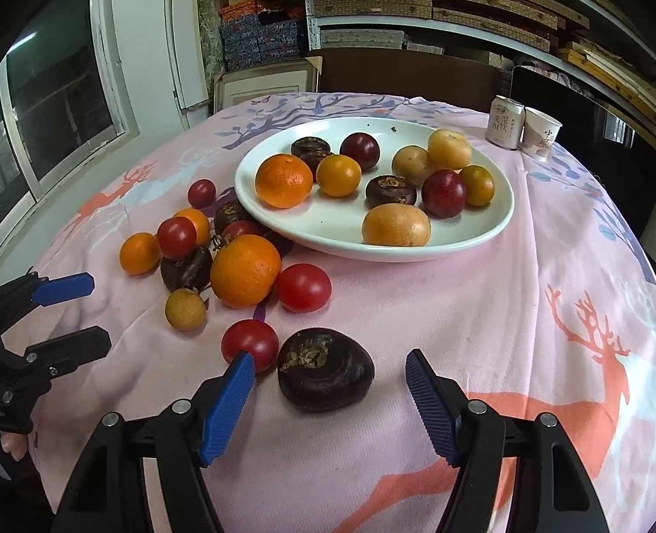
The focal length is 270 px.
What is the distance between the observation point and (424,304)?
0.159 meters

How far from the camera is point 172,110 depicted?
1.095m

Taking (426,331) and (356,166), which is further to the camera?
(356,166)

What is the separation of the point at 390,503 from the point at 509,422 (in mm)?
66

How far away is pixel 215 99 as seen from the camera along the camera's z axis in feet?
4.070

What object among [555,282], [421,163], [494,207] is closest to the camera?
[555,282]

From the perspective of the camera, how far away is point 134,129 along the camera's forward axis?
37.58 inches

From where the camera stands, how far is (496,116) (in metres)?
0.334

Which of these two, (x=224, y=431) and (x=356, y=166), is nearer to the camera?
(x=224, y=431)

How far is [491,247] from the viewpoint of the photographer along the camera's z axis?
18.9 centimetres

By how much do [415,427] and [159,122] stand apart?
1586 mm

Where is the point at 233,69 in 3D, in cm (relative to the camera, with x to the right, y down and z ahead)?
(-58.0, -122.4, 123.3)

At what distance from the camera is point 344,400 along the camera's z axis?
0.108m

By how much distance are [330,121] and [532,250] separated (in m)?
0.275

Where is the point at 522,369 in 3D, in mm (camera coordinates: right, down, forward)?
(115, 59, 117)

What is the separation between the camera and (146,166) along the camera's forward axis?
36.7 centimetres

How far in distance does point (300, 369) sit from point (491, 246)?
17.7cm

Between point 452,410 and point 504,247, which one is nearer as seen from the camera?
point 452,410

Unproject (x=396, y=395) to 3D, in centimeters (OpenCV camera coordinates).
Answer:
(3.4, 6.4, 11.9)

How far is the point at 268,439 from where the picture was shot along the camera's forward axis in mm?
107

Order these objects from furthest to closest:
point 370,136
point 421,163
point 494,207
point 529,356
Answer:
1. point 370,136
2. point 421,163
3. point 494,207
4. point 529,356

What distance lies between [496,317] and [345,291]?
3.94 inches

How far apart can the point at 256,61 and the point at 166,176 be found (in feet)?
4.521
